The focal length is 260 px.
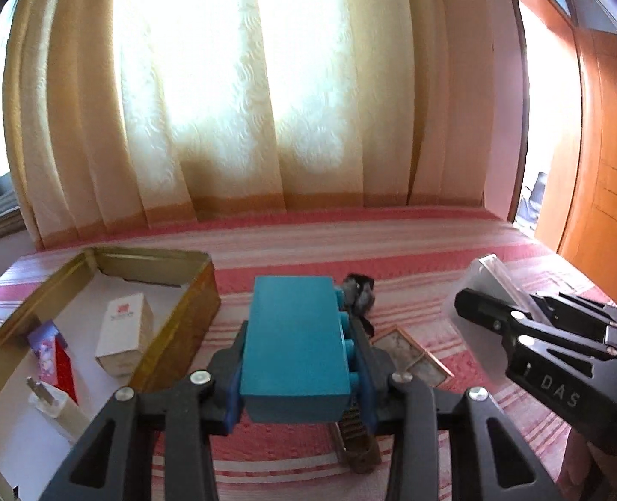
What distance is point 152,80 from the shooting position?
0.280m

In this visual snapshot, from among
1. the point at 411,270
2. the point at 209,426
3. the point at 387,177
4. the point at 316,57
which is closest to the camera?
the point at 209,426

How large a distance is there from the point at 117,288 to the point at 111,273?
3.1cm

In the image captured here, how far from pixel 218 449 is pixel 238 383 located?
93mm

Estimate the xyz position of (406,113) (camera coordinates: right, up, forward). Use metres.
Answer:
(0.182, 0.256, 0.415)

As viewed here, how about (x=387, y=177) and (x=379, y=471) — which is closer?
(x=379, y=471)

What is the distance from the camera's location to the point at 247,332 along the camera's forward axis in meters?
0.096

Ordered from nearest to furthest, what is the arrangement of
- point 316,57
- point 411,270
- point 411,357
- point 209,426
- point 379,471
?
point 209,426 < point 379,471 < point 411,357 < point 411,270 < point 316,57

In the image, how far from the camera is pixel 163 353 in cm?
13.8

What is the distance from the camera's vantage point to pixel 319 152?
42.7 centimetres

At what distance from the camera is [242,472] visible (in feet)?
0.352

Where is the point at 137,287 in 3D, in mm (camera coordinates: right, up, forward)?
(-196, -41, 253)

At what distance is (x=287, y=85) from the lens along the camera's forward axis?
1.200ft

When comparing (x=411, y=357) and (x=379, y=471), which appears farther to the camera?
(x=411, y=357)

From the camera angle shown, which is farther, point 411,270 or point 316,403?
point 411,270

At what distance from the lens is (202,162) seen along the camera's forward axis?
0.400 metres

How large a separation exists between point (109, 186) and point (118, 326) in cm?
31.4

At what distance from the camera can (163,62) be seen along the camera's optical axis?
29.3cm

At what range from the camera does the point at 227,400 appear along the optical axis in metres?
0.068

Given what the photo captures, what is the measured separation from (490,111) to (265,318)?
0.651m

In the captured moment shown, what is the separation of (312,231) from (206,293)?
0.223 meters

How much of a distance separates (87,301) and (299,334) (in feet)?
0.927

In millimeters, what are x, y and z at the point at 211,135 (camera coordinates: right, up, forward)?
(-157, 189, 377)
